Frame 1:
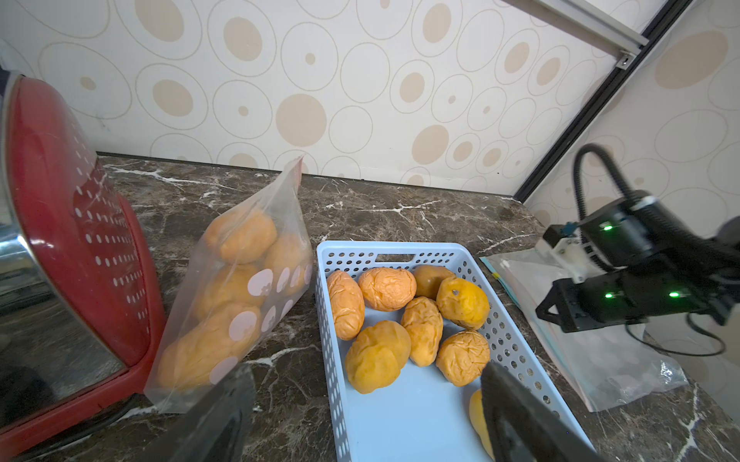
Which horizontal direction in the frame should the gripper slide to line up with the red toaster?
left
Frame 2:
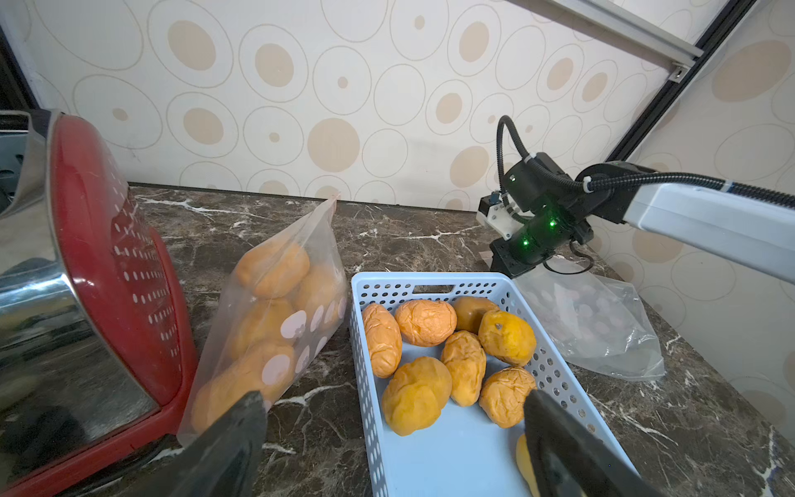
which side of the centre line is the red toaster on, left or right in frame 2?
left
